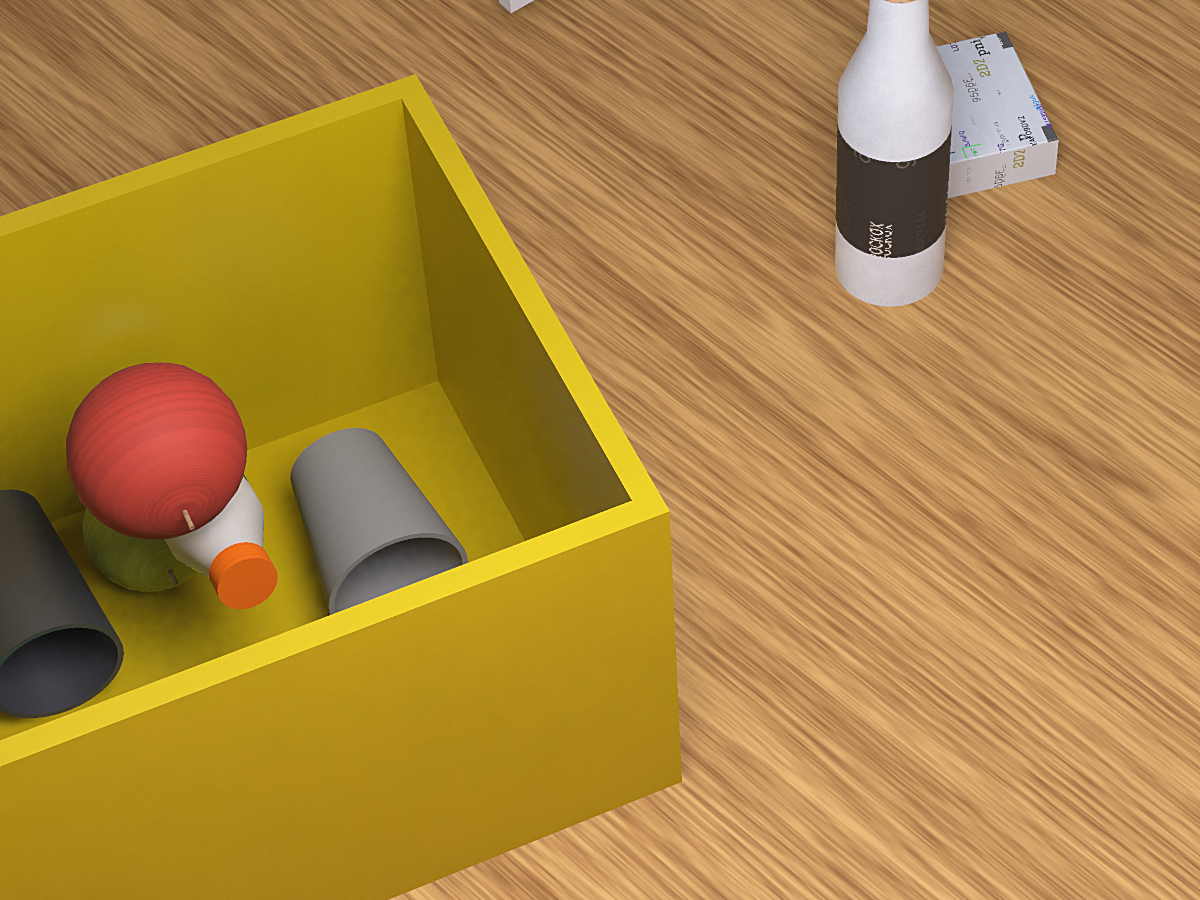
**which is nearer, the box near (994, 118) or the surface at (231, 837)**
I'd say the surface at (231, 837).

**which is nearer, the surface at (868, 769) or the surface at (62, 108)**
I'd say the surface at (868, 769).

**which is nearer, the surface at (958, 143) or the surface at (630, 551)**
I'd say the surface at (630, 551).

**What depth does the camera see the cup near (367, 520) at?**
Roughly 5.4 feet.

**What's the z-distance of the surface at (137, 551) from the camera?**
It's roughly 5.4 feet from the lens.

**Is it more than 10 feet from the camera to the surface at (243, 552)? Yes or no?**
no

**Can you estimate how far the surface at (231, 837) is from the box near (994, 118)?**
2.1 feet or so.

